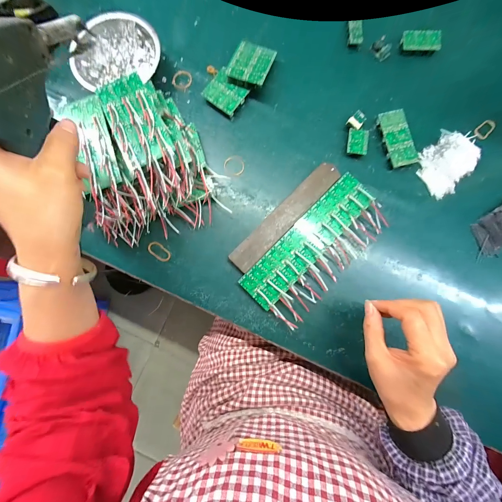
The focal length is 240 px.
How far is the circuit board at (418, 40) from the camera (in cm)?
37.3
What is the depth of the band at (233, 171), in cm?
36.5
